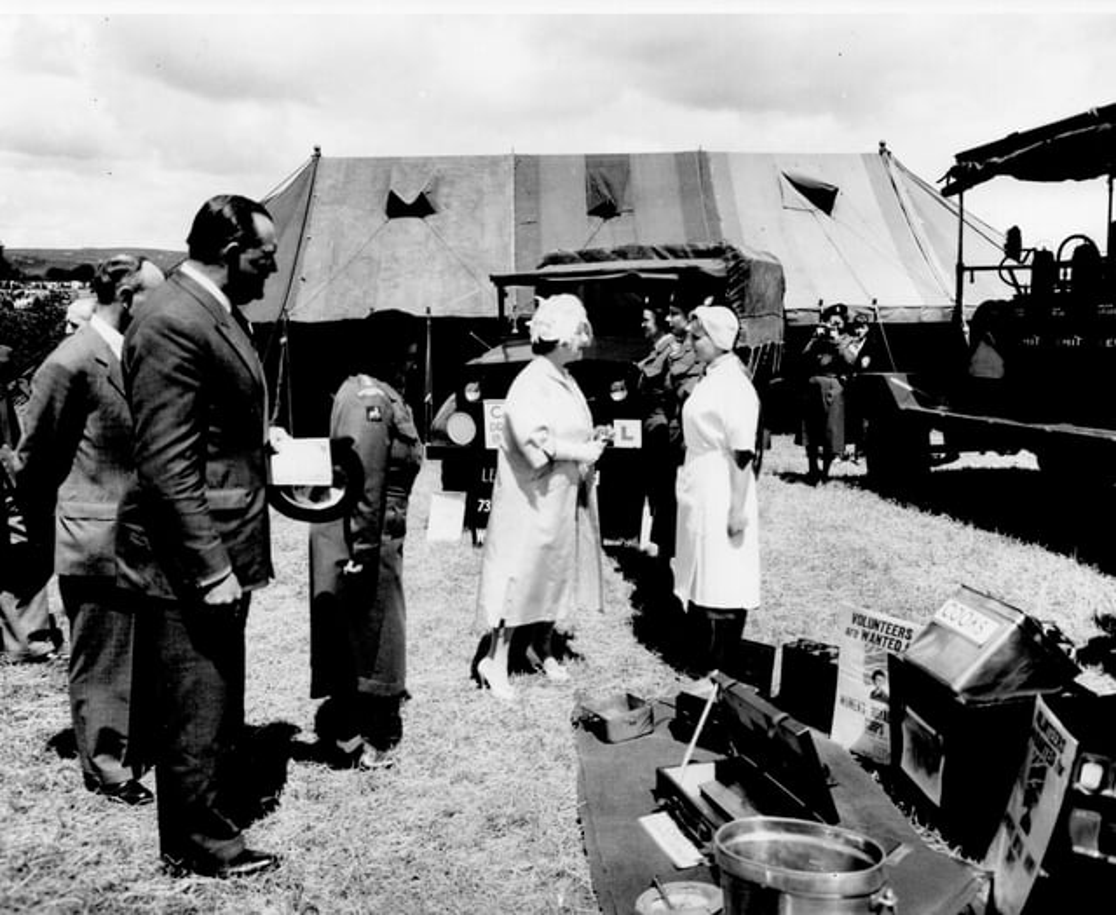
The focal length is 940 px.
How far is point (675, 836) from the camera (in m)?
3.412
